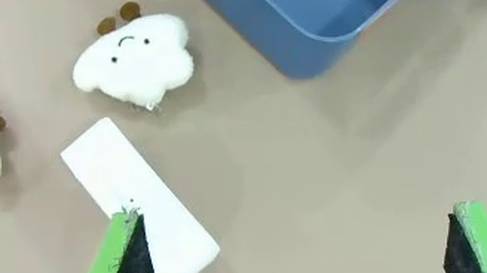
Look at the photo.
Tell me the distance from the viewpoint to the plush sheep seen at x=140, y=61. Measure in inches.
17.2
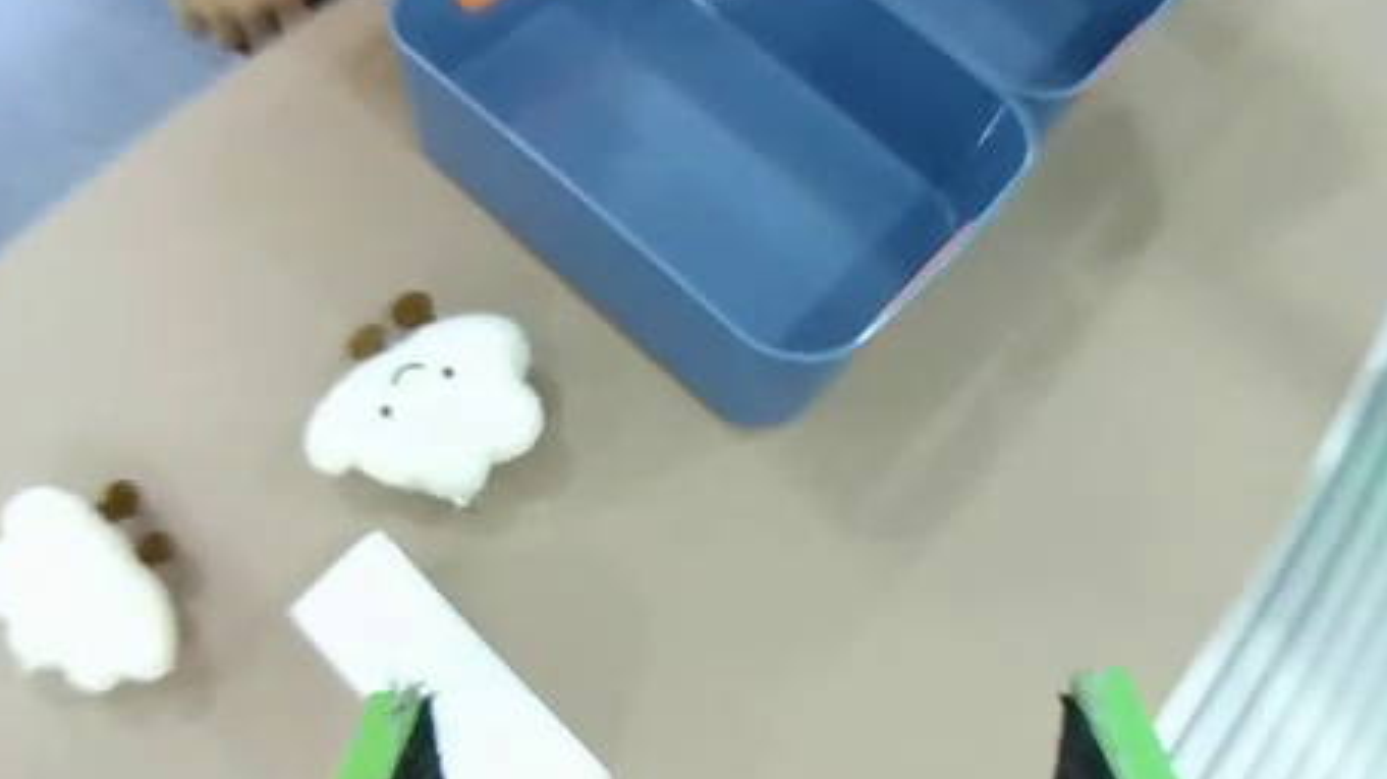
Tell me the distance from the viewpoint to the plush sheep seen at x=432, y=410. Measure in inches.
17.9
